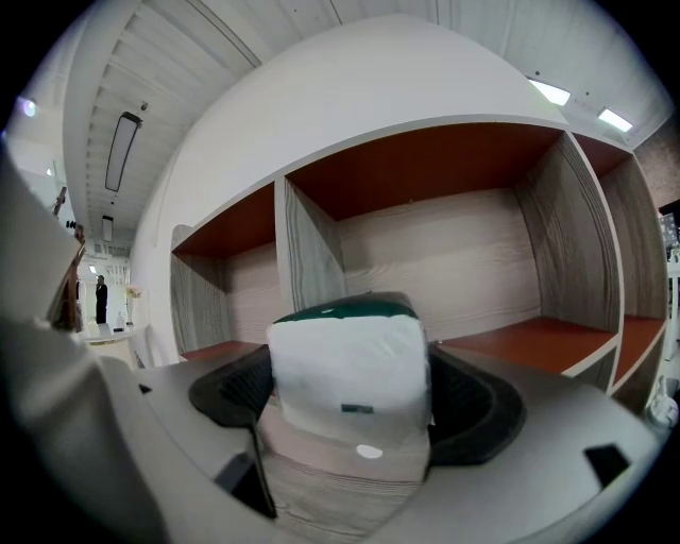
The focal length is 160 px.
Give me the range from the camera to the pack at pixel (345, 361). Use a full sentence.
Measured from the camera, the pack at pixel (345, 361) is 68 mm away.

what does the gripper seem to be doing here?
moving a white and green pack at a shelf

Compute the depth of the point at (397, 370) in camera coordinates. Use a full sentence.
From where the picture was taken, the point at (397, 370) is about 62 mm away.

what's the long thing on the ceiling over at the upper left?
a light fixture

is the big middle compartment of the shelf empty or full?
looks empty

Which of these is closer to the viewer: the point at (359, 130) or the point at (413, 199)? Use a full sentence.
When the point at (359, 130) and the point at (413, 199) are compared by distance to the camera, the closer is the point at (413, 199).

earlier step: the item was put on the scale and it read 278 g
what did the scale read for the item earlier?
278 g

